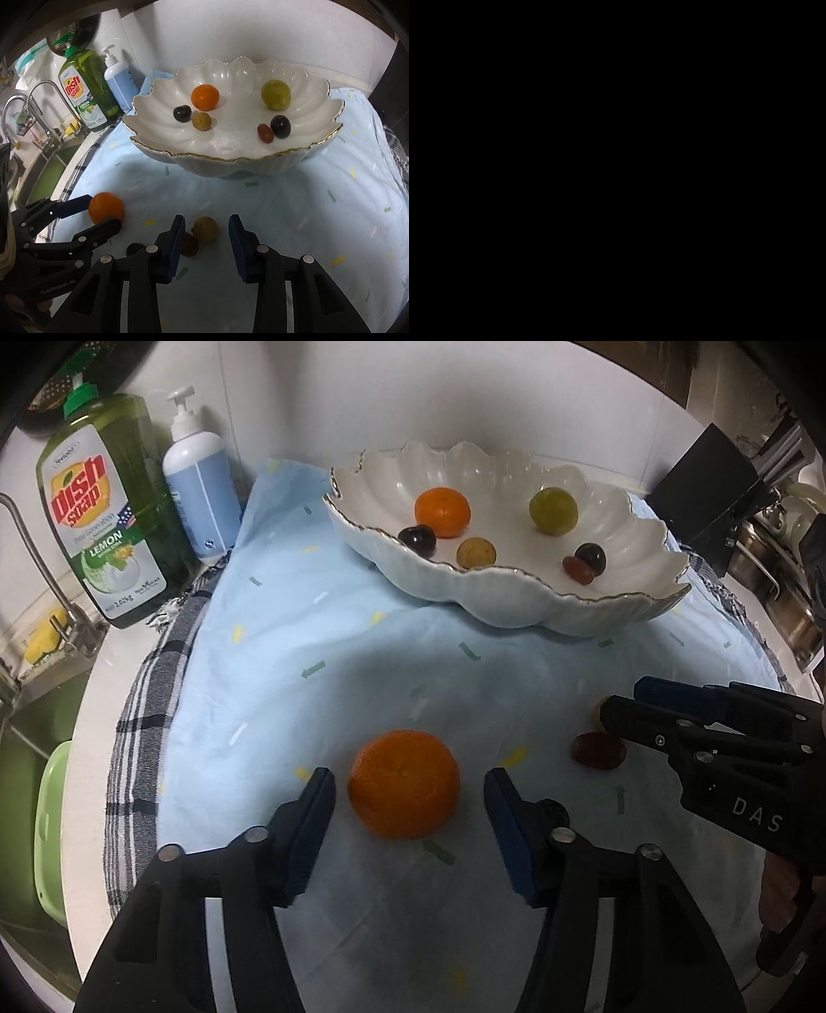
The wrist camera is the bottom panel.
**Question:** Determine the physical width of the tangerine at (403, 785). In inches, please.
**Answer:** Edge to edge, the tangerine at (403, 785) spans 1.7 inches.

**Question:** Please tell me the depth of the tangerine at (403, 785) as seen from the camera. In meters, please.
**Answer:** The tangerine at (403, 785) lies at roughly 0.109 meters from the camera.

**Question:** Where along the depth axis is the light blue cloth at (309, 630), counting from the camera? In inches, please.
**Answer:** From where the picture was taken, the light blue cloth at (309, 630) is about 7.4 inches away.

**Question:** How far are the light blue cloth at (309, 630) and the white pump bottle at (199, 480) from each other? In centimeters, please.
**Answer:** Measured point to point, the light blue cloth at (309, 630) and the white pump bottle at (199, 480) are 17.7 centimeters apart.

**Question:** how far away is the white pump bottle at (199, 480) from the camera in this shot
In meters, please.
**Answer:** The white pump bottle at (199, 480) lies at roughly 0.175 meters from the camera.

